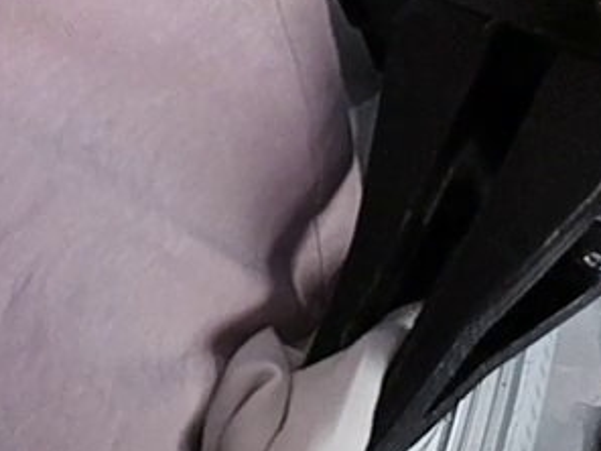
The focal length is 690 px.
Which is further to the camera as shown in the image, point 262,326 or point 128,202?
point 262,326

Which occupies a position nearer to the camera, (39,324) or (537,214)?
(39,324)

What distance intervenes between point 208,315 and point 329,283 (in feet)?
0.12

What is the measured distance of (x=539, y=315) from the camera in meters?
0.13

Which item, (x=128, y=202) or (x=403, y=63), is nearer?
(x=128, y=202)

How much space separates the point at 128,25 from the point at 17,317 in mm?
41

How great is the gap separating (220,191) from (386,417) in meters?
0.05

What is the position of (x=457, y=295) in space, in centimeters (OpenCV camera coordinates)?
(2.5, 1.1, 10.9)

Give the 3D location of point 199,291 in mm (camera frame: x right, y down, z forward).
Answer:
(-15, 10, 104)

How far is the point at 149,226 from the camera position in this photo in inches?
3.78

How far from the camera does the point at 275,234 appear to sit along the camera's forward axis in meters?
0.12

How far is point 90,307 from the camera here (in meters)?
0.09

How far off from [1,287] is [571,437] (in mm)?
456

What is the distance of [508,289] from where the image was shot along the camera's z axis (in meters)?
0.11

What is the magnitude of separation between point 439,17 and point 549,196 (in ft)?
0.13

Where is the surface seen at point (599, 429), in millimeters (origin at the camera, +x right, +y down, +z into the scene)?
(295, 187, 611)

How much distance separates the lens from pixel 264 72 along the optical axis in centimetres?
10.8

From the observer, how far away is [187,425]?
0.10 meters

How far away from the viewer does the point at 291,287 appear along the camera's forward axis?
0.13 m

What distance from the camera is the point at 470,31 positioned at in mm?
116

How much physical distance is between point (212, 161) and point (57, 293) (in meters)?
0.03
